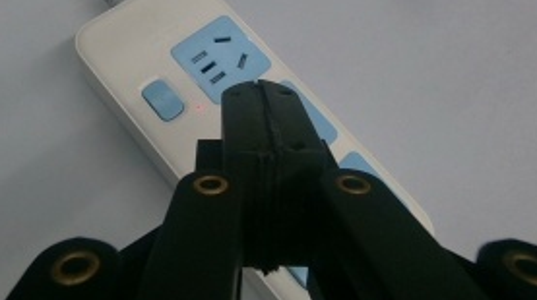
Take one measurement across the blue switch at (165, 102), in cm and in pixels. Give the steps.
Real size: about 1.7 cm
Opposite edges: (148, 86), (177, 114)
Size in pixels = sqrt((177 - 148)^2 + (114 - 86)^2) = 40 px
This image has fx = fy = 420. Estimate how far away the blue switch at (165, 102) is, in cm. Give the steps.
Distance = focal length * real size / size in pixels = 420 * 1.7 / 40 = 17.9 cm
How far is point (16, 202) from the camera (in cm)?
18.0
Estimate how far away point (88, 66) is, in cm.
17.9
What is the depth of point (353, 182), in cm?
7.3
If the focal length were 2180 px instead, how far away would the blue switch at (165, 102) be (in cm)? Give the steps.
Distance = focal length * real size / size in pixels = 2180 * 1.7 / 40 = 92.7 cm
